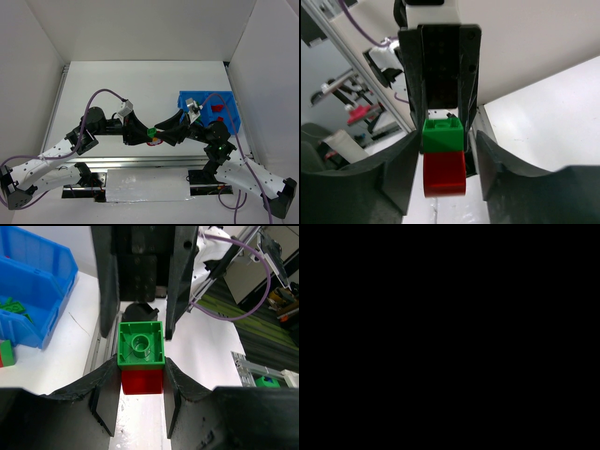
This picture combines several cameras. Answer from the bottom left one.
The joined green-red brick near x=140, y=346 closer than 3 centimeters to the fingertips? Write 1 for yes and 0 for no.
1
